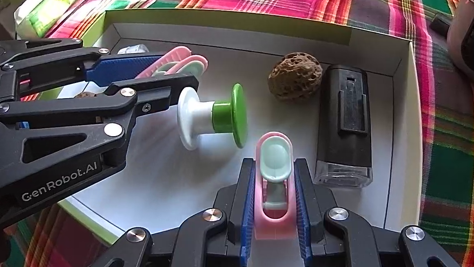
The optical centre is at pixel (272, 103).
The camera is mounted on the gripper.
pos of the large walnut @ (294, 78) relative to cam, x right, y down, z forward, in cm
Answer:
(1.2, -1.3, 13.0)
